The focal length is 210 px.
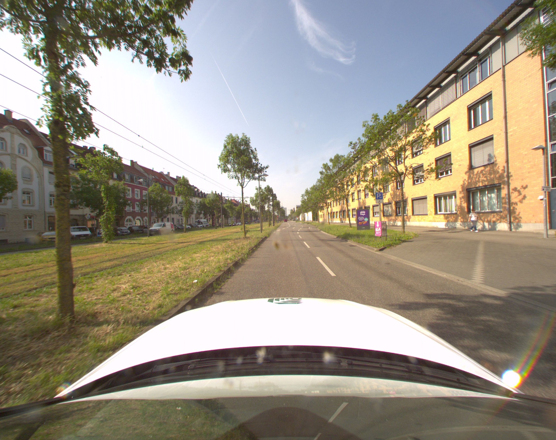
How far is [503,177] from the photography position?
14.4 m

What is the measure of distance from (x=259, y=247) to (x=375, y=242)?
642cm

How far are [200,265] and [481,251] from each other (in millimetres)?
10532

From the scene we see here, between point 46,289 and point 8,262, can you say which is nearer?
point 46,289

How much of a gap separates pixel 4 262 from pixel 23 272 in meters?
3.91

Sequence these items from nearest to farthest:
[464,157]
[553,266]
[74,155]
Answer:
[74,155], [553,266], [464,157]

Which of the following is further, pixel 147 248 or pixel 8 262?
pixel 147 248

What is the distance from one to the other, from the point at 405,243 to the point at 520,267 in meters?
6.07

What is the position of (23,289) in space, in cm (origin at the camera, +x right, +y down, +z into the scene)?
(-669, 180, 539)

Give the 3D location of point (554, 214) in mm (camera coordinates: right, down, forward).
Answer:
(15613, -250, 11910)

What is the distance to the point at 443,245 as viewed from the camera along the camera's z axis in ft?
33.0

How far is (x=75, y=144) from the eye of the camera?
300 centimetres

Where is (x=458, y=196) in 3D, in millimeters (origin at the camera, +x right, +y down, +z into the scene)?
(15493, -1915, 18237)

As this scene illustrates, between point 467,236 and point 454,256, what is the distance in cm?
711

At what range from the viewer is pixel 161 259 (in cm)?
884

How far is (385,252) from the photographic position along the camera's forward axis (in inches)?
372

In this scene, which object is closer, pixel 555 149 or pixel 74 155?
pixel 74 155

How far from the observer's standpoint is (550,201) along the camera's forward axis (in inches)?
476

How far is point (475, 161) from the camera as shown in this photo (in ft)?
54.9

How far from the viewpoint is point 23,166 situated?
27884mm

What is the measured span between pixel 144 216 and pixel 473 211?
6028cm

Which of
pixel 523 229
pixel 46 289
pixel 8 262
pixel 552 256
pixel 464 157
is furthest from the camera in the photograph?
pixel 464 157

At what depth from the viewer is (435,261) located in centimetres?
713
